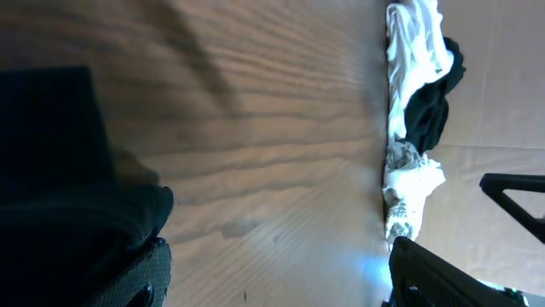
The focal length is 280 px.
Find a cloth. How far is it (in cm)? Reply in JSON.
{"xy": [421, 59], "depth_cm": 40.6}
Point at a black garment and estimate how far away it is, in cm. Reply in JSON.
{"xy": [427, 111], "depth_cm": 51.5}
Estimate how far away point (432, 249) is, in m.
0.878
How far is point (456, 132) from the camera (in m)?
0.792
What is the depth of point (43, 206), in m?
0.071
